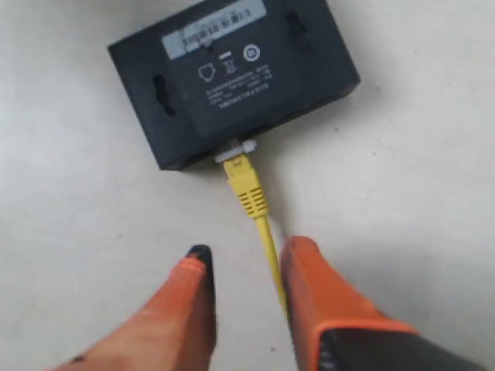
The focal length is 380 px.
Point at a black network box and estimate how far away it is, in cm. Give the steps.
Position in the image: (233, 77)
Opposite edges: (136, 114), (337, 25)
Size in pixels = √((337 − 136)² + (114 − 25)²) = 220 px
Real size ≈ 8.3 cm
Distance from the camera = focal length × real size / size in pixels = 380 × 8.3 / 220 = 14.3 cm
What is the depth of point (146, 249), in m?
0.173
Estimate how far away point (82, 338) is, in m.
0.177
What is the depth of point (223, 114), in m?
0.145
